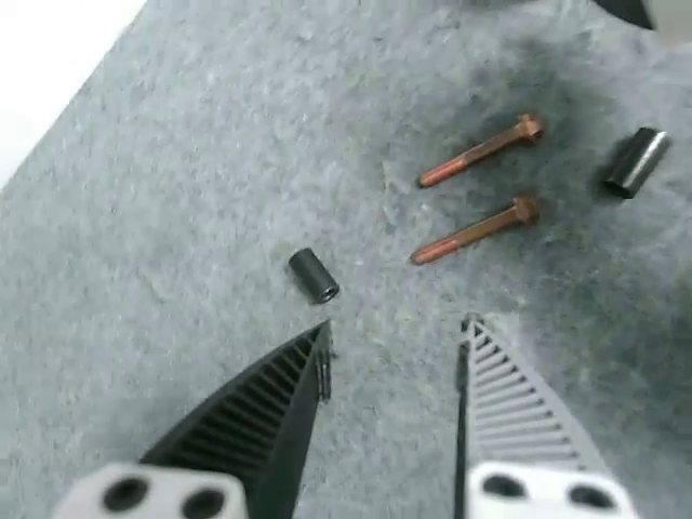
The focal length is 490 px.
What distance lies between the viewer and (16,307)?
42.1 centimetres

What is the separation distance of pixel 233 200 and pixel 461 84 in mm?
175

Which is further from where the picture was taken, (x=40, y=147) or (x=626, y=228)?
(x=40, y=147)

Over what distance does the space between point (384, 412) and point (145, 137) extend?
0.289m

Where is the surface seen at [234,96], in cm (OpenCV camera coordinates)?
(-8.6, -12.4, 37.2)

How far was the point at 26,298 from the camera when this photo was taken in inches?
16.46

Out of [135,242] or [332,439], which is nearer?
[332,439]

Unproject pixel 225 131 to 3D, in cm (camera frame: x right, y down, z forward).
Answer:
(-9.2, -9.7, 36.9)

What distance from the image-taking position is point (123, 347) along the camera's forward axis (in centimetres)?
36.8

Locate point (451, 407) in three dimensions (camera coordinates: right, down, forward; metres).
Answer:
(0.059, 0.083, 0.272)

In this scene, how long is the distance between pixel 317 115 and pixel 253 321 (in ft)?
0.491

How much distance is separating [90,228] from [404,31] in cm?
29.2

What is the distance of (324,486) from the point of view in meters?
0.292

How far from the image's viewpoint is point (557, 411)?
9.0 cm

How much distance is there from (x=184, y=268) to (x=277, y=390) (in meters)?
0.275

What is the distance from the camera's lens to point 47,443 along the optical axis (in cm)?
37.8

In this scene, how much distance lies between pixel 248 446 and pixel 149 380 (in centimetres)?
29.6

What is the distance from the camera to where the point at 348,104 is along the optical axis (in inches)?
13.10

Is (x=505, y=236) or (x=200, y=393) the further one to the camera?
(x=200, y=393)

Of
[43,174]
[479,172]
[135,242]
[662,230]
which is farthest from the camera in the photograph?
[43,174]

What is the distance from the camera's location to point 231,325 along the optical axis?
13.21 inches

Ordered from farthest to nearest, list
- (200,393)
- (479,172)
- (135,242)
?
(135,242)
(200,393)
(479,172)

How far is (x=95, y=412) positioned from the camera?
1.201 feet
